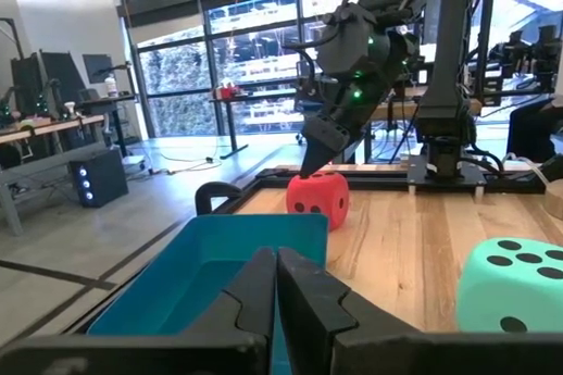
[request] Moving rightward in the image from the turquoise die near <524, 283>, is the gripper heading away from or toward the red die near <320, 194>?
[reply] Away from.
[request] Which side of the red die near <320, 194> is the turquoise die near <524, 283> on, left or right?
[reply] Right.
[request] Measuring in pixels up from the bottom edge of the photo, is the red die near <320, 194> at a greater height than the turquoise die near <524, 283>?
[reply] Yes.
